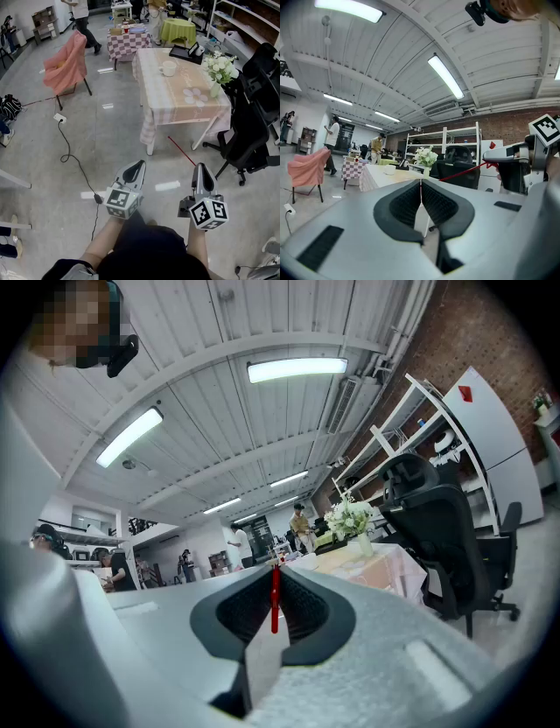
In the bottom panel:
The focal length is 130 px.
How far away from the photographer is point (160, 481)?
2.246 m

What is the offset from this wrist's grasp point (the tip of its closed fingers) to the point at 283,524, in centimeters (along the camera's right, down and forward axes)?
(19.6, 90.0, 517.7)

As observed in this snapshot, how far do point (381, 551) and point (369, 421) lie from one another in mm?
2951

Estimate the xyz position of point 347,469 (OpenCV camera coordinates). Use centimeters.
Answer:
(158.1, -73.0, 280.3)

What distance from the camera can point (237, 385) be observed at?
1.328 meters

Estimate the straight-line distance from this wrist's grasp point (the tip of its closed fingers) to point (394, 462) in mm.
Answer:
606

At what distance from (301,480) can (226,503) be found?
2.799m

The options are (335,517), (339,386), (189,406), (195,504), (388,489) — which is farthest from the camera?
(195,504)

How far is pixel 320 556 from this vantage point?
3.268ft

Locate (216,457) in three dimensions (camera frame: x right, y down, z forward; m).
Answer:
(-1.237, -0.880, 2.434)

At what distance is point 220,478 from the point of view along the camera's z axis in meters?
3.136

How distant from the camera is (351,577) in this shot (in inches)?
18.30

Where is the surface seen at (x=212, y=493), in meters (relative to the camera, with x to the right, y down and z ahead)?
(-1.973, -0.213, 3.694)

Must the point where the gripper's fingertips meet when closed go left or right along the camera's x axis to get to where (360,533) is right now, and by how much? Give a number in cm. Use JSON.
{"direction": "right", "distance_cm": 41.8}

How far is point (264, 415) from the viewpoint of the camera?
77.01 inches

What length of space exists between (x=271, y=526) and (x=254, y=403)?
433.9cm

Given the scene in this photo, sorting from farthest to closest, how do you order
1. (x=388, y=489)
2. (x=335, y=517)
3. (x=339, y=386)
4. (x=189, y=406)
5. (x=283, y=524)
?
1. (x=283, y=524)
2. (x=339, y=386)
3. (x=189, y=406)
4. (x=335, y=517)
5. (x=388, y=489)

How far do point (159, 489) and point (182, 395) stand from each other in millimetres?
2289

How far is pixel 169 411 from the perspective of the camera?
1222 mm

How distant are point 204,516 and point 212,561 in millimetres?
1809

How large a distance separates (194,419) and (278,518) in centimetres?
446.9

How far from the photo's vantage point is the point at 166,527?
4.227 metres

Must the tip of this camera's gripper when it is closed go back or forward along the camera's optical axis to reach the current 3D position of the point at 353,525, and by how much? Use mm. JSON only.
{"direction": "forward", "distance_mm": 482}

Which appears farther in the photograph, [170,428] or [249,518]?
[249,518]

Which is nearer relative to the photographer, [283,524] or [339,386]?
[339,386]

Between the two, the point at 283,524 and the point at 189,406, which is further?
the point at 283,524

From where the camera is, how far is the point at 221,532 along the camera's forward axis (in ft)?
16.322
